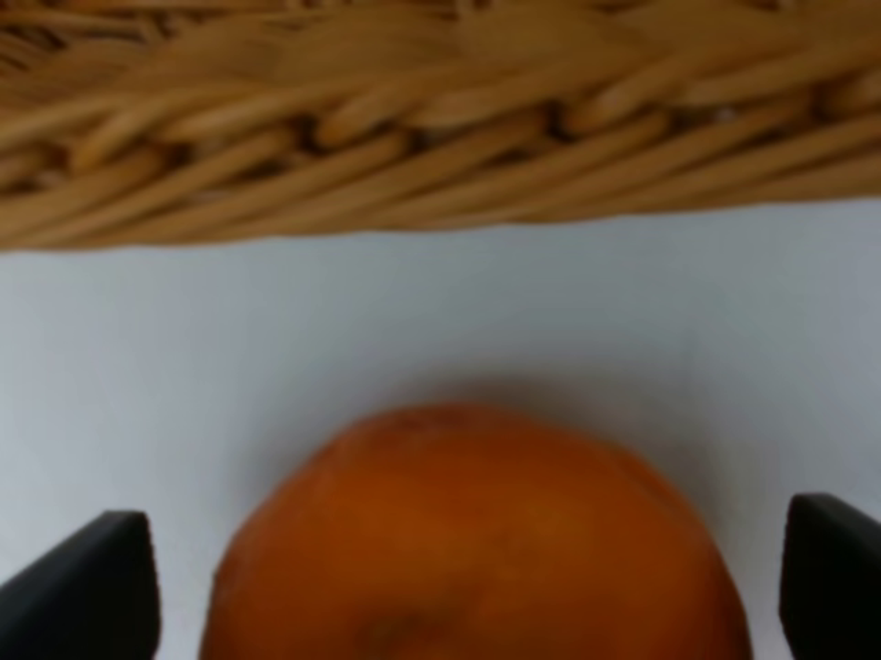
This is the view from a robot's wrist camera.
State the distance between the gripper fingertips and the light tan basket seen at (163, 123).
70mm
